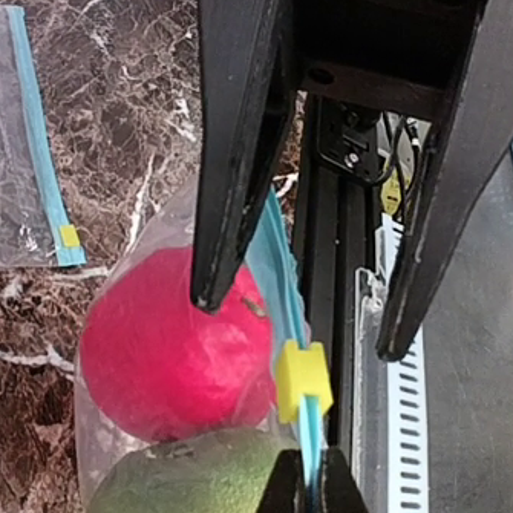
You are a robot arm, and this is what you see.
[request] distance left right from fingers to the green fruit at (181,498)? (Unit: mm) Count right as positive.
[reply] -31
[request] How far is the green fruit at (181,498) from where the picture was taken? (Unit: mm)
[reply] 110
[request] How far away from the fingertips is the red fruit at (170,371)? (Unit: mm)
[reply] 70
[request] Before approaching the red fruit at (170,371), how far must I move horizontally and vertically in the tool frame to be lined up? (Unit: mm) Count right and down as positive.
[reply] (-42, 24)
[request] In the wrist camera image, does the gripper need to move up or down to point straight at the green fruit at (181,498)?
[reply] down
